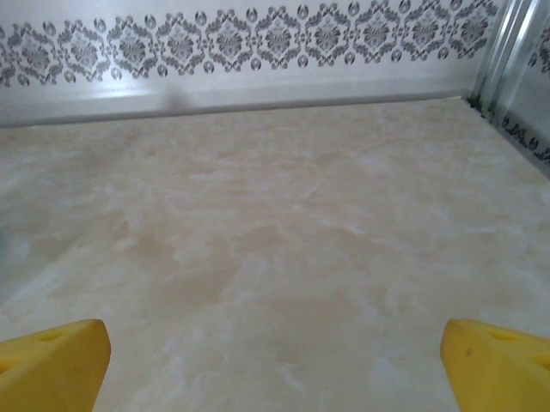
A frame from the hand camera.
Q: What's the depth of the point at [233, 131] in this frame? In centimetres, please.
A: Estimated at 38.4 centimetres.
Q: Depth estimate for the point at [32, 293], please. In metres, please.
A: Estimated at 0.229 metres.
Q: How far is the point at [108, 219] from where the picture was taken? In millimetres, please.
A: I'd estimate 283 millimetres.
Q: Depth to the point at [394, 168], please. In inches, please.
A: 12.5 inches or so.
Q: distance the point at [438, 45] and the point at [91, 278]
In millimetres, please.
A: About 460 millimetres apart.
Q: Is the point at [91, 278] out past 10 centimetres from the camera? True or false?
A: True
